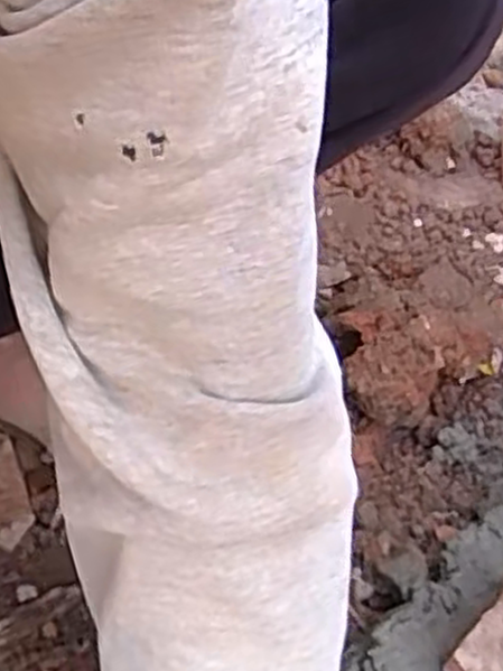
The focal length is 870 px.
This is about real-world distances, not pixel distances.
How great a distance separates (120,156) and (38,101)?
0.027 metres

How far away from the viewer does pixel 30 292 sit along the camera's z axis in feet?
0.906

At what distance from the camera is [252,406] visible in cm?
26.0

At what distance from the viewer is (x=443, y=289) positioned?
0.643 m

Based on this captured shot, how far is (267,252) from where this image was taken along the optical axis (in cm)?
25.0

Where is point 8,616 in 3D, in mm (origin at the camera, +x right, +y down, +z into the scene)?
(-130, 153, 520)

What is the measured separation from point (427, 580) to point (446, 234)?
1.099ft

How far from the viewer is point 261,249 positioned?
9.82 inches

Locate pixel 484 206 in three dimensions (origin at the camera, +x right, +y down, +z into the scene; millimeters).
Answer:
(213, -119, 776)

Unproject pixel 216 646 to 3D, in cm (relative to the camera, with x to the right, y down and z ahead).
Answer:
(-1.0, 9.7, 28.9)

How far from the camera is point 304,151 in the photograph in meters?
0.247

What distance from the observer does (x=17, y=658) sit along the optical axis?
0.520 m

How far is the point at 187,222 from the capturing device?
0.247 metres

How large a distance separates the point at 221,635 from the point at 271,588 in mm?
21

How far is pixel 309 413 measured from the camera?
0.275 meters

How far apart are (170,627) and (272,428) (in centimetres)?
7.6
